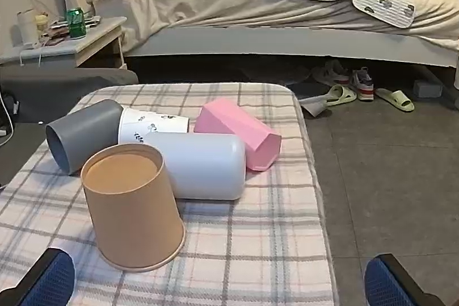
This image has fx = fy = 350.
If I drag the pink cup located at x=219, y=117 straight toward the brown cup located at x=131, y=202, which way does it move in the image, left or right?

Left.

Suppose the right side of the image were blacked out. Would the brown cup located at x=131, y=202 be hidden?

No.

With image rows numbered from the top starting at zero, is the row number of the pink cup located at x=219, y=117 smaller than that of the brown cup located at x=131, y=202?

Yes.

If fog creeps into the image from the bottom edge, which of the brown cup located at x=131, y=202 or the pink cup located at x=219, y=117 is swallowed first?

The brown cup.

Suppose the lens is sharp at the distance of the brown cup located at x=131, y=202. Is the pink cup located at x=219, y=117 blurry from being behind the focus or in front of the focus?

Behind the focus.

